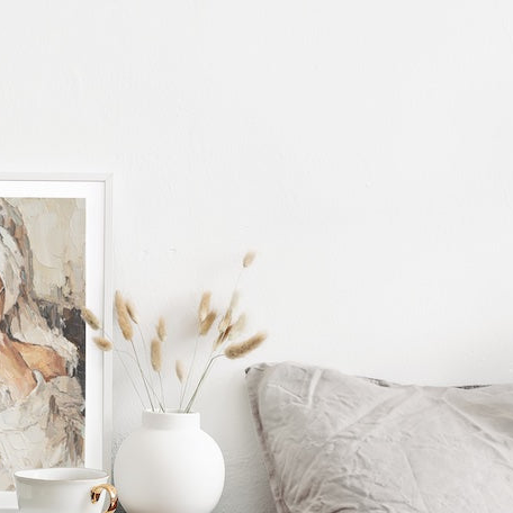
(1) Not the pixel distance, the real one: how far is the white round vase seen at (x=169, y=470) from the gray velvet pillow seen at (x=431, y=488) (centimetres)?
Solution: ~28.0 cm
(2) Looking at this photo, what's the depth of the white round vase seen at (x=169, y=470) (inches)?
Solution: ~54.9 in
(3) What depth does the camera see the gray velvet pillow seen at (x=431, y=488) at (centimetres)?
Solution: ~130.9 cm
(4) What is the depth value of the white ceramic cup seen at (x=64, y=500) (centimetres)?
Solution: ~130.4 cm
